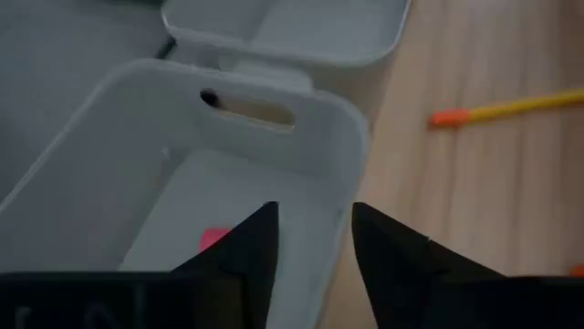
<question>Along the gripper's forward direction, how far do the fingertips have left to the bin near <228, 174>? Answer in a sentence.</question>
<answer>Along where the gripper points, the separation between its tips and the bin near <228, 174> is 9.7 centimetres.</answer>
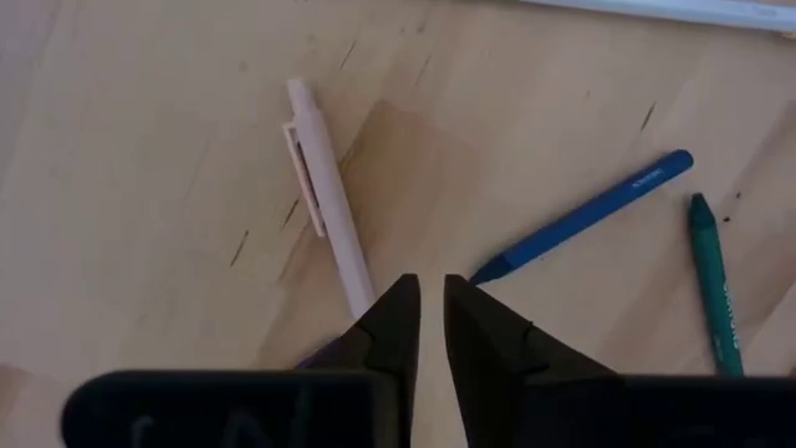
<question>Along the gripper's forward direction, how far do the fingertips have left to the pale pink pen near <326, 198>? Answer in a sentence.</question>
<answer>Along where the gripper points, the separation between its tips and the pale pink pen near <326, 198> is 3.2 centimetres.</answer>
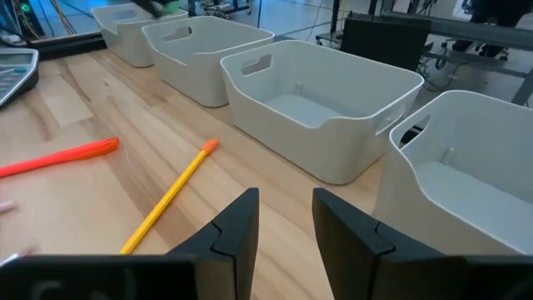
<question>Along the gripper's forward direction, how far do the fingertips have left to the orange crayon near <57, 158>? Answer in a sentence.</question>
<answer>Along where the gripper points, the separation between its tips and the orange crayon near <57, 158> is 17.5 centimetres.</answer>
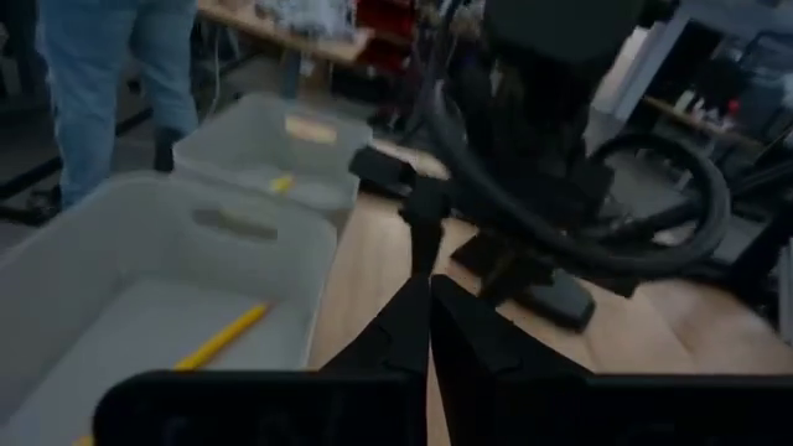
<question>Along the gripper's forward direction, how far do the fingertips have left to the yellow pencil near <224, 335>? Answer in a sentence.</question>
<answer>Along where the gripper points, the separation between its tips and the yellow pencil near <224, 335> is 11.7 centimetres.</answer>
